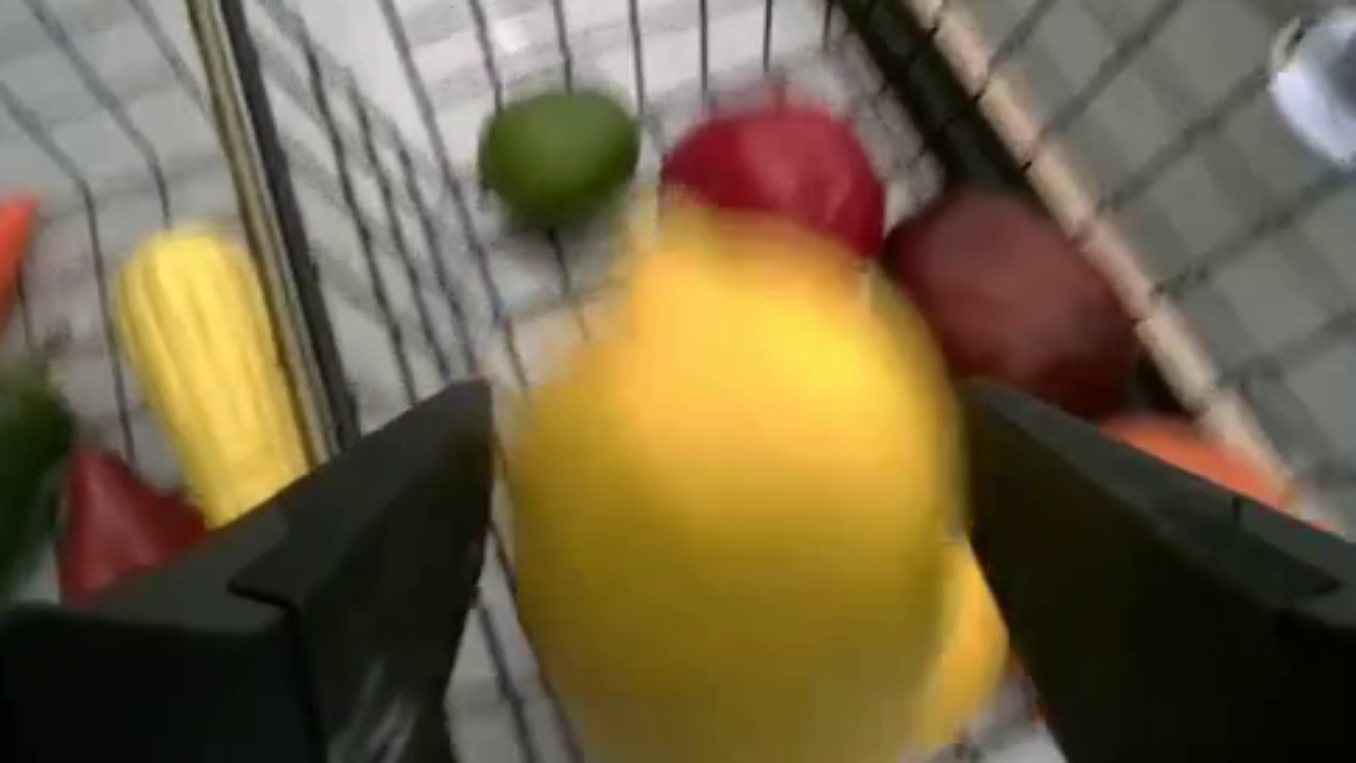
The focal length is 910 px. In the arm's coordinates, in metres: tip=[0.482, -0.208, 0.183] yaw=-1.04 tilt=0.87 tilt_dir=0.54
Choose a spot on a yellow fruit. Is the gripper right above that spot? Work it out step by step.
Yellow fruit: pixel (733, 493)
Where the gripper would land: (716, 421)
Error right in the picture ≈ -0.002 m
Error up in the picture ≈ -0.016 m
Picture right, in the arm's axes = (cos(yaw), sin(yaw)) = (cos(-1.04), sin(-1.04)) = (0.506, -0.862)
Picture up, in the arm's axes = (-sin(yaw), cos(yaw)) = (0.862, 0.506)
Move = error right × picture right + error up × picture up = -0.002 × (0.506, -0.862) + (-0.016) × (0.862, 0.506) = (-0.015, -0.006) m
Target = tip + move = (0.482, -0.208) + (-0.015, -0.006) = (0.467, -0.214) m
Distance to move = √((-0.015)² + (-0.006)²) = 0.016 m
Lined up (within 0.02 m)? 0.016 < 0.02, so yes
